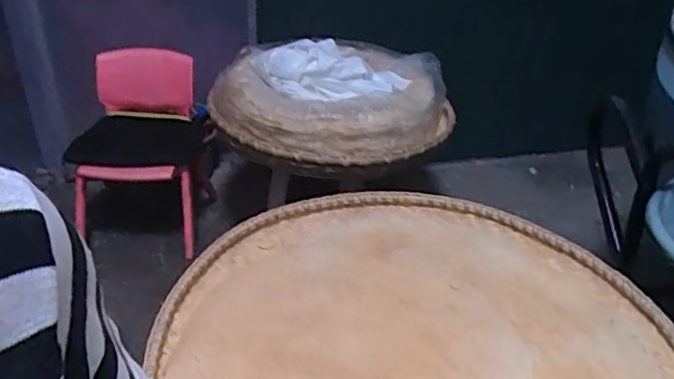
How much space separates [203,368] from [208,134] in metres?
1.368

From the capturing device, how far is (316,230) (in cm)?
114.9

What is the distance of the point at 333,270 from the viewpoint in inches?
42.04

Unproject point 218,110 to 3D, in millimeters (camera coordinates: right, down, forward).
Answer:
(-321, -213, 1544)

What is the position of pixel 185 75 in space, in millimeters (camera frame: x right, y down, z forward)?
(-502, -378, 1890)

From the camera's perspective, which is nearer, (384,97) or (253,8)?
(384,97)

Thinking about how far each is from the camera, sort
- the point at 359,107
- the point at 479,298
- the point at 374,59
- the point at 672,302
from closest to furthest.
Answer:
the point at 479,298 < the point at 672,302 < the point at 359,107 < the point at 374,59

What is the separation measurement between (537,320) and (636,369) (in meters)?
0.156

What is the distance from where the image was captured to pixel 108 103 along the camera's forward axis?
1.907m

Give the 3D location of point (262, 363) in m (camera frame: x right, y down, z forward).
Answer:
(-0.110, 0.260, 0.850)

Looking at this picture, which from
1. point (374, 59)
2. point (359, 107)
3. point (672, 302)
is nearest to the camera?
point (672, 302)

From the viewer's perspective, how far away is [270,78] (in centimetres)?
160.5

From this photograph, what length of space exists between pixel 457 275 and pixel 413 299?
9.8 cm

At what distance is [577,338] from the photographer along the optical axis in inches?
36.10

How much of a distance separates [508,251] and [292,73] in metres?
0.774

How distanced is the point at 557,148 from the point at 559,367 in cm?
134.3

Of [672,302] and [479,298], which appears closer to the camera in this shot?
[479,298]

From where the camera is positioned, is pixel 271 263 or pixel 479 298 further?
pixel 271 263

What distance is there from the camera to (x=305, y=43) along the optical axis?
1571mm

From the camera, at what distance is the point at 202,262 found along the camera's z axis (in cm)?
99.3

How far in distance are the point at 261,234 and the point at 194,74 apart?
1023 millimetres

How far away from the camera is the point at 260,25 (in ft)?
7.663

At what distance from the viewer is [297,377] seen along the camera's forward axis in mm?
831
